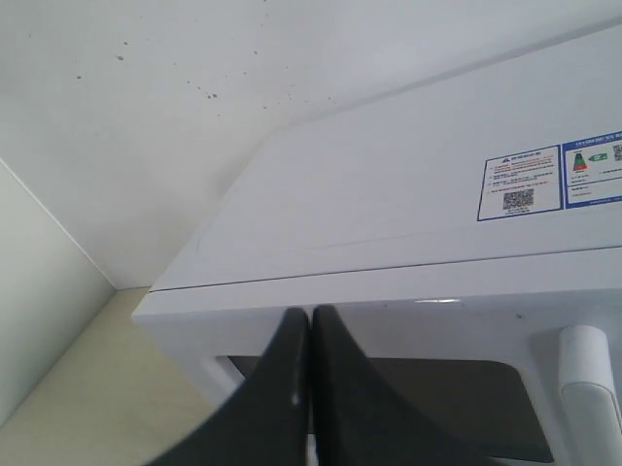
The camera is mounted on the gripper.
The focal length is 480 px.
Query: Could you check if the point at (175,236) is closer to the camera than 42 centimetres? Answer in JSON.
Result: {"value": false}
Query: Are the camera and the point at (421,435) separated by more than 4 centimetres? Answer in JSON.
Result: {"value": true}
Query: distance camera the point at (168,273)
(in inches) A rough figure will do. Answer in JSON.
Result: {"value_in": 17}
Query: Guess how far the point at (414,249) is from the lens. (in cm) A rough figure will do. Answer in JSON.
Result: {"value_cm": 29}
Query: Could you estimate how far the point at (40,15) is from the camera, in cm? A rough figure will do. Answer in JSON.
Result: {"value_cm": 67}
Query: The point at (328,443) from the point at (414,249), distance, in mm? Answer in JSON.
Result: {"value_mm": 235}
